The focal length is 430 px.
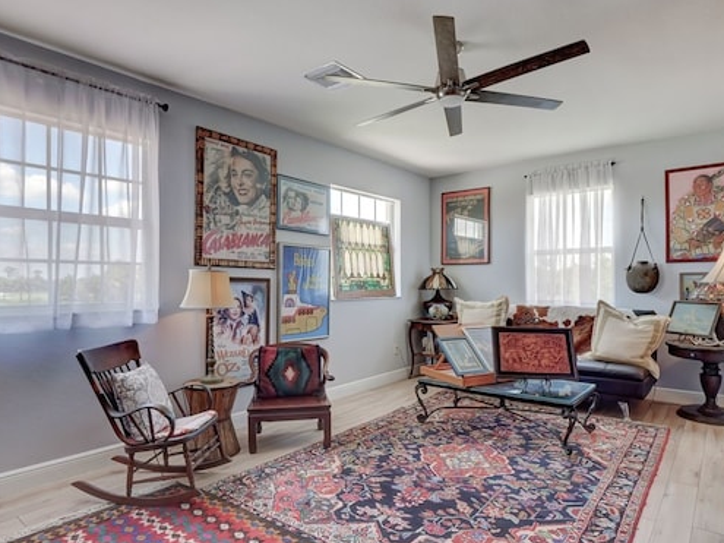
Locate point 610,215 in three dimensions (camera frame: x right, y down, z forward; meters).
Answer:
(2.85, -0.63, 4.94)

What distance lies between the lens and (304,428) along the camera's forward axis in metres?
3.80

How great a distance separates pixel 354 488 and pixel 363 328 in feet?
8.79

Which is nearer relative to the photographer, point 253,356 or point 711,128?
point 253,356

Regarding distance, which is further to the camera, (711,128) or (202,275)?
(711,128)

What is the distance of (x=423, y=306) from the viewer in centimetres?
625

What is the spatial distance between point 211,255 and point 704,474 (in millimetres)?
3922

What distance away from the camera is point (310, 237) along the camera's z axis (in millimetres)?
4680

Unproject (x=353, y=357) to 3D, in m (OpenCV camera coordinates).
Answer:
(-0.10, 1.01, 5.05)

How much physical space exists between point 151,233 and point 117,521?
6.29 ft

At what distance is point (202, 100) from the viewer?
3721 mm

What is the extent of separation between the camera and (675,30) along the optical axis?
8.57ft

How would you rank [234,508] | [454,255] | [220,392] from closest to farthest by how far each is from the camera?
1. [234,508]
2. [220,392]
3. [454,255]

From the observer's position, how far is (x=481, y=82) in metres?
2.49

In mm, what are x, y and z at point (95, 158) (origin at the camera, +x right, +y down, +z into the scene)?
(-1824, -769, 3038)

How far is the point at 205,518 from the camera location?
2.29m

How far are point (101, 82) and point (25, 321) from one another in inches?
66.0

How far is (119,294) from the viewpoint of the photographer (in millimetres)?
3104

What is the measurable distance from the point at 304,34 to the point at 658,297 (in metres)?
4.43

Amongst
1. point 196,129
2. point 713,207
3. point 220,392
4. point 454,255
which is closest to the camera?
point 220,392

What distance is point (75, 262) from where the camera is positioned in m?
2.91

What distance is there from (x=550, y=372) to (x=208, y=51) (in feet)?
11.0

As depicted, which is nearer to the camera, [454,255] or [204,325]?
[204,325]
